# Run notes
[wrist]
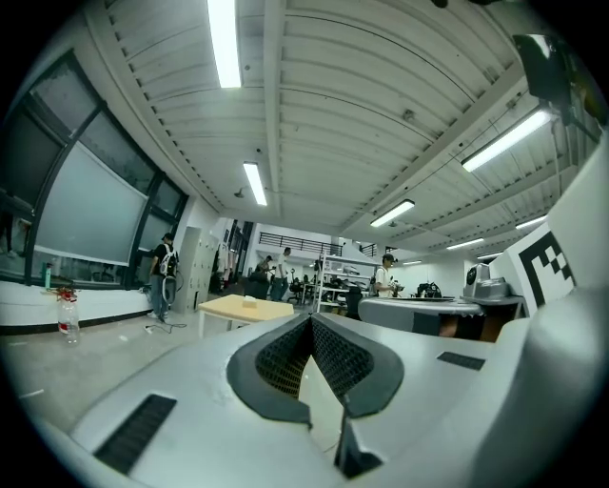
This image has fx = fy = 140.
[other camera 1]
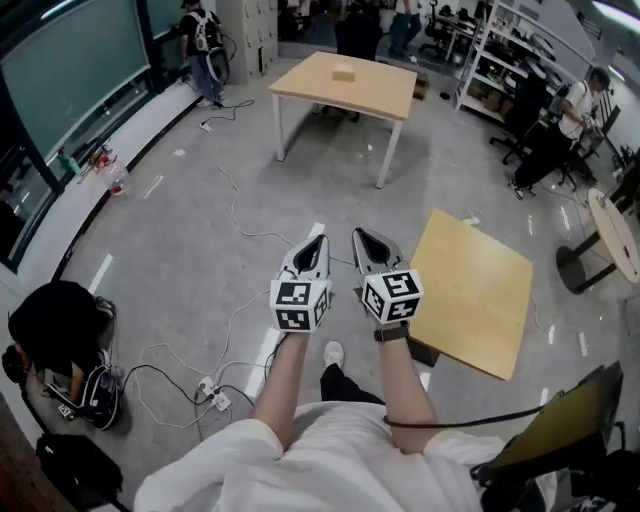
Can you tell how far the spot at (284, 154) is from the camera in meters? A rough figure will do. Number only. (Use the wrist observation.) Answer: 1.9
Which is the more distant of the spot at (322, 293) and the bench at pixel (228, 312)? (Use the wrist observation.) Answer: spot at (322, 293)
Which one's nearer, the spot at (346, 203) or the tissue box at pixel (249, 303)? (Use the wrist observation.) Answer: tissue box at pixel (249, 303)
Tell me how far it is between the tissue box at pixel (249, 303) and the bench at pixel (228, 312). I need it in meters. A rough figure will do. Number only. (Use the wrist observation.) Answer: 0.3
